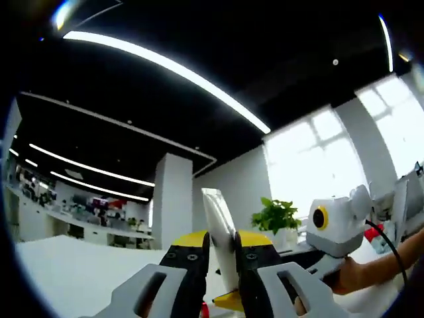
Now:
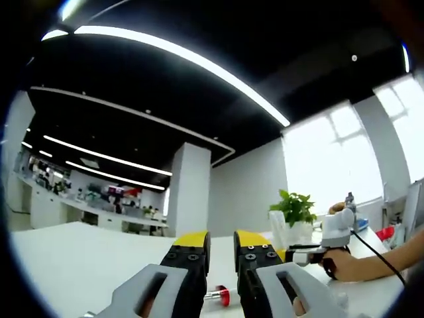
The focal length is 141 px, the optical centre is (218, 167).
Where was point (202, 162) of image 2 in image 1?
[184, 173]
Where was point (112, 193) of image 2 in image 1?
[96, 205]
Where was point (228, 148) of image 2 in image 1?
[209, 157]
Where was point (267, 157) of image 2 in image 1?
[249, 165]
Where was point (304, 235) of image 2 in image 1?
[289, 241]
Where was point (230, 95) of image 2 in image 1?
[210, 104]
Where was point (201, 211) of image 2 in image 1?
[185, 222]
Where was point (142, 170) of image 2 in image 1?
[125, 181]
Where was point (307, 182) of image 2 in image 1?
[290, 188]
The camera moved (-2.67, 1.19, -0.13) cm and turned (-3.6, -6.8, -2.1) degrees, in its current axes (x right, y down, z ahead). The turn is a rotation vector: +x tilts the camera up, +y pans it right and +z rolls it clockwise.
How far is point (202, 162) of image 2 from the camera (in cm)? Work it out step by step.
Same point in image 1: (184, 173)
Lens distortion: small
Corrected for the turn = (184, 173) rotated by (3.6, 6.8, 2.1) degrees = (201, 163)
Disparity in x = 201 - 202 = -1 px, too small to triangulate
Estimated depth ≈ 324.2 cm
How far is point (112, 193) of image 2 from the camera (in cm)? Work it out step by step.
Same point in image 1: (96, 205)
Lens distortion: too large to triangulate
Estimated depth ≈ 374.6 cm
